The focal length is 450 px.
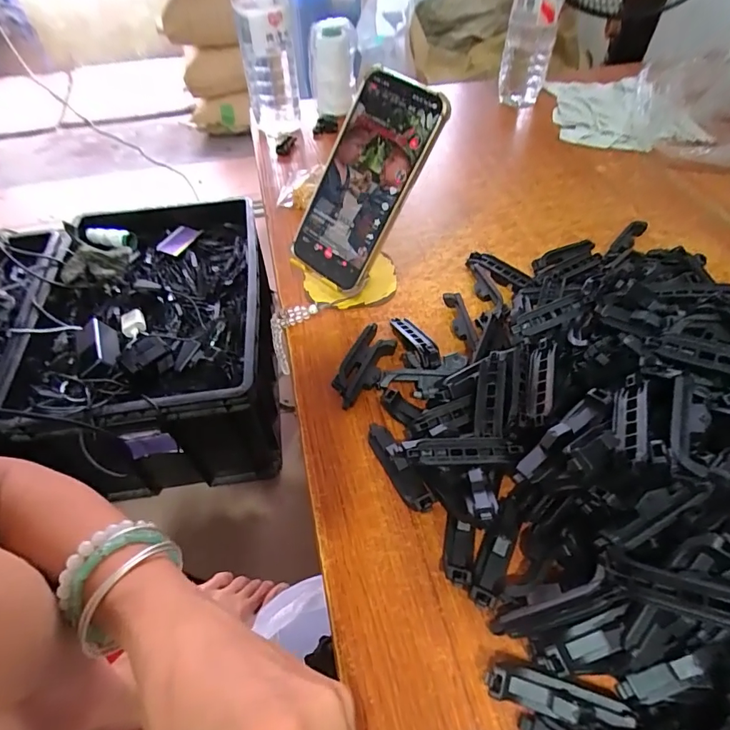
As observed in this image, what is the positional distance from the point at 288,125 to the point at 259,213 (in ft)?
3.01

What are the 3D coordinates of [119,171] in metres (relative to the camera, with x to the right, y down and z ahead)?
(-0.992, -0.781, 1.828)

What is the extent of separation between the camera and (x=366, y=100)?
0.37 metres

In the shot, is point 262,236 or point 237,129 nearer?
point 262,236

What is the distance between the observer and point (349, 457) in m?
0.33

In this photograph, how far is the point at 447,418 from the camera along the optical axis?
0.32 m

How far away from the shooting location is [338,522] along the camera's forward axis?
299mm

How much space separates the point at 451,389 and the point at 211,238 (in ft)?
3.02

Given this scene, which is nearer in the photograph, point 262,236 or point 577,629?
point 577,629

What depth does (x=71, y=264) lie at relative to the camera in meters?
0.93

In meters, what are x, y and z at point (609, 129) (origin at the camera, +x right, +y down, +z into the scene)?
(0.351, -0.338, 0.648)

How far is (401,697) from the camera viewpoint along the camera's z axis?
0.784 ft

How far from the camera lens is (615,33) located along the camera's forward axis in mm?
838

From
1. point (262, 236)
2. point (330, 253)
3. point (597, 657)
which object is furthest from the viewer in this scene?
point (262, 236)

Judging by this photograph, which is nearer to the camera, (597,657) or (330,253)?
(597,657)

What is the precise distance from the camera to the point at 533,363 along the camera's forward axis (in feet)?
1.10

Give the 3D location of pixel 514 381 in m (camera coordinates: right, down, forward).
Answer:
(0.107, 0.012, 0.324)

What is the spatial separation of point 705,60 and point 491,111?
329 mm

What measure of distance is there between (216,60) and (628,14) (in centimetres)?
156.0

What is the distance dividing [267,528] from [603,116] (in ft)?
2.93

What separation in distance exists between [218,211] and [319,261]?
0.76 metres

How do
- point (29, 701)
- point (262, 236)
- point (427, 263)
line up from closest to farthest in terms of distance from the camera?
point (29, 701) → point (427, 263) → point (262, 236)

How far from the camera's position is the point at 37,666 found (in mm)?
211
